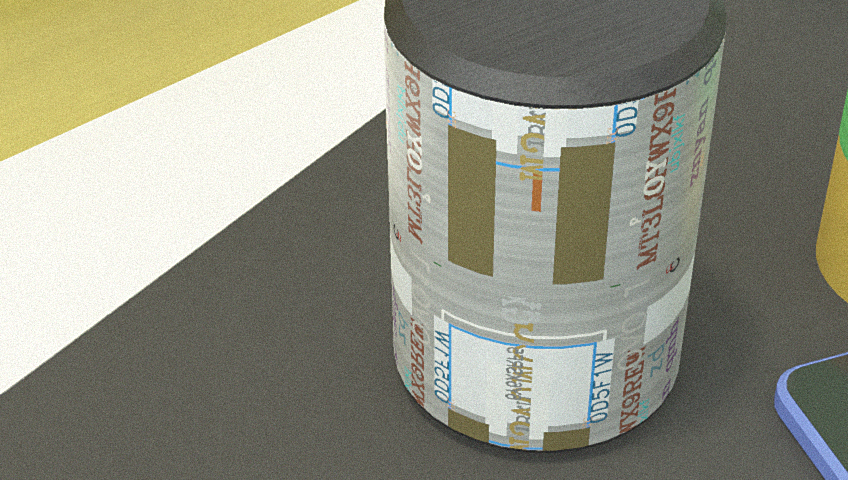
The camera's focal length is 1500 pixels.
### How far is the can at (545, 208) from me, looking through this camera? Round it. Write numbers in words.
Thirty-one centimetres

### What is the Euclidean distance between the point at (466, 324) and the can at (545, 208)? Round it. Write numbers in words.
Four centimetres

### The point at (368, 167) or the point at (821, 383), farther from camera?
The point at (368, 167)

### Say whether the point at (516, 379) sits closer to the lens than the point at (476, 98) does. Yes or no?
No

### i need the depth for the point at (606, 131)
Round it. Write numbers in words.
Thirty centimetres

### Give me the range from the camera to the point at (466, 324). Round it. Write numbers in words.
Thirty-four centimetres

